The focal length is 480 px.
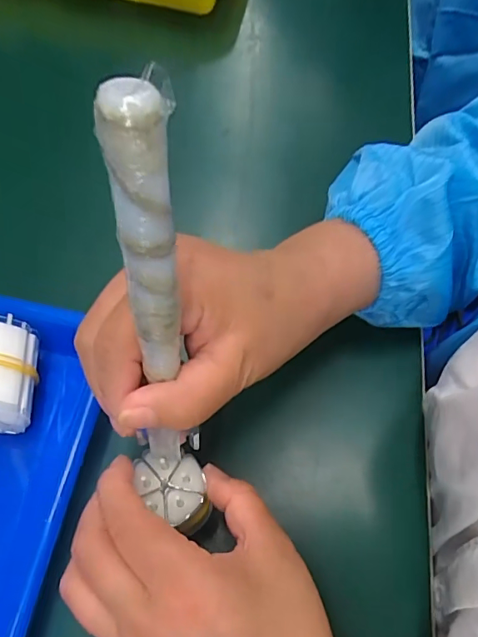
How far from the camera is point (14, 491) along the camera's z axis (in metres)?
0.274

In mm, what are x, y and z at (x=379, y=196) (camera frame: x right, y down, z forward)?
(77, -57, 282)

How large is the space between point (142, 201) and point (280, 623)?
0.158 meters

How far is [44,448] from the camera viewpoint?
0.930ft

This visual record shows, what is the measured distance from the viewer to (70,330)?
0.987 feet

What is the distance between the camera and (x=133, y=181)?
0.466 ft

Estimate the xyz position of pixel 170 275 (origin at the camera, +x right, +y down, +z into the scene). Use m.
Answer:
(-0.021, -0.009, 0.165)

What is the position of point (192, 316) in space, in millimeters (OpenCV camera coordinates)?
(-18, 4, 199)

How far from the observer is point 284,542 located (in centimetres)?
19.9

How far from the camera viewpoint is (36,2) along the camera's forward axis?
1.684 feet

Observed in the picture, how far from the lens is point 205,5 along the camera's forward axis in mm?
480

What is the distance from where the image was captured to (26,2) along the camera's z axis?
0.515 metres

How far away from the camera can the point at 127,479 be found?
20.5 cm
